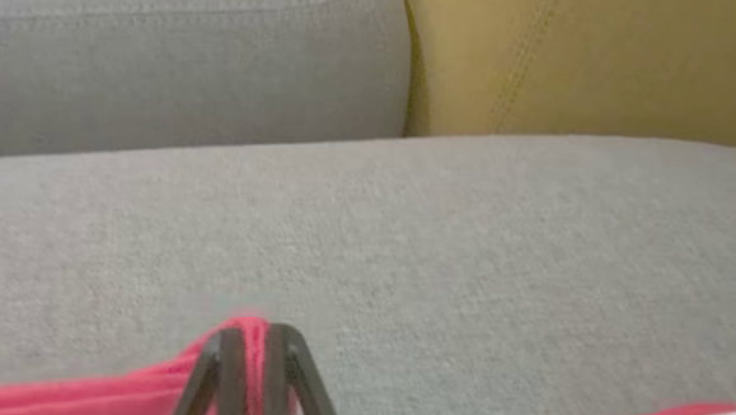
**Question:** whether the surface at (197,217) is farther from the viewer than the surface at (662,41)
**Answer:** no

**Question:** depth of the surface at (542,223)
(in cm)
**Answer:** 25.9 cm

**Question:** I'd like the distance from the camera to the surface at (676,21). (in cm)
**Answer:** 39.2 cm

